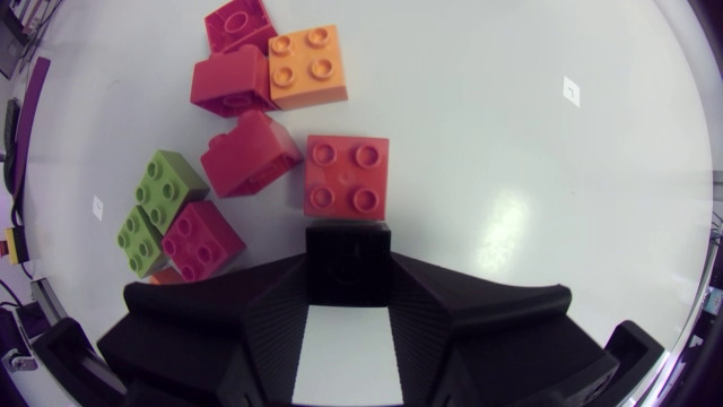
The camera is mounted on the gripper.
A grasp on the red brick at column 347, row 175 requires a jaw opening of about 3.1 cm.
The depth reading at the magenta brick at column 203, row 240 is 10.1 cm.
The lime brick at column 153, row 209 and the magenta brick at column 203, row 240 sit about 3.6 cm from each other.
